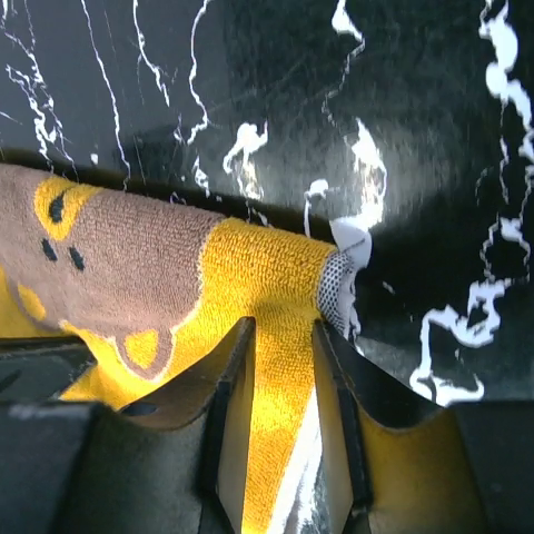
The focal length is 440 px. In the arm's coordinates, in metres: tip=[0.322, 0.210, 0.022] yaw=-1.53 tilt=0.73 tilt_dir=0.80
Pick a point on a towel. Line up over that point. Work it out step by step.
Towel: pixel (38, 253)
Spot straight below the gripper: (284, 328)
Offset right in the image: about -0.124 m
Offset up in the image: about 0.010 m
Image right, in the arm's axes = (cos(yaw), sin(yaw)) = (cos(-1.53), sin(-1.53)) = (0.041, -0.999)
Image up, in the arm's axes = (-sin(yaw), cos(yaw)) = (0.999, 0.041)
Move = offset right * image right + offset up * image up = -0.124 * (0.041, -0.999) + 0.010 * (0.999, 0.041) = (0.005, 0.124) m
Goal = tip + move = (0.322, 0.210) + (0.005, 0.124) = (0.327, 0.334) m
Length of the move = sqrt(0.005^2 + 0.124^2) = 0.124 m
Lined up to begin with (within 0.02 m)? 0.124 >= 0.02, so no
